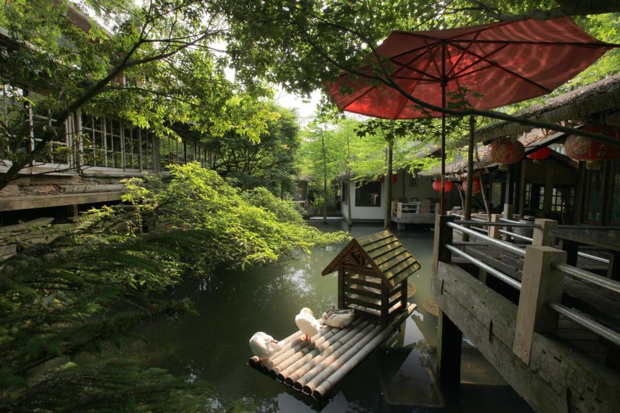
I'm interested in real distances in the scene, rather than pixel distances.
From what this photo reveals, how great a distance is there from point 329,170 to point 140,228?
18552 mm

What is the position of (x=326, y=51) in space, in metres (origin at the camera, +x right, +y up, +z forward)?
(0.18, 1.68, 3.23)

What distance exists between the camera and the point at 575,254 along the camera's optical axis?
359 cm

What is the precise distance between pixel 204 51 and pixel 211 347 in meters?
5.90

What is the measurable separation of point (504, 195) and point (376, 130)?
11664 mm

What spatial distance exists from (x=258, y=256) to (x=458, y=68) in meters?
4.71

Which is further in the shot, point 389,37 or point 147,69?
point 147,69

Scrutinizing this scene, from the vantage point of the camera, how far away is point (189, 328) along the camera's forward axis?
24.2 ft

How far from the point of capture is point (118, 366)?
1134 millimetres

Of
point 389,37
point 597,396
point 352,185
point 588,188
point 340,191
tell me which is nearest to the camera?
point 597,396

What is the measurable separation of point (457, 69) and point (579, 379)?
13.6 feet

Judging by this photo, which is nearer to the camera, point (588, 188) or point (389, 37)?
point (389, 37)

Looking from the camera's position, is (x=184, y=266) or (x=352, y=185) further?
(x=352, y=185)

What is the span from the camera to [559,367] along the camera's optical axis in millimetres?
2029

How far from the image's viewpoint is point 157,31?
4016 millimetres

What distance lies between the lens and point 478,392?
16.7 ft

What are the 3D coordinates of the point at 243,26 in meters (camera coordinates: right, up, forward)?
(-0.80, 2.14, 3.56)

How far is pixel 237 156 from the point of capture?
1570 centimetres

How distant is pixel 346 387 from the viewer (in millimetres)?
5465

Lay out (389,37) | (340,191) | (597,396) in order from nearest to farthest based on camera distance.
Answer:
(597,396), (389,37), (340,191)

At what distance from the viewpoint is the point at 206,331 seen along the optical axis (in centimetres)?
729

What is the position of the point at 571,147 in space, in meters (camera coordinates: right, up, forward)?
(3.67, 0.83, 4.18)

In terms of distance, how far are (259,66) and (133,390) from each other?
381cm
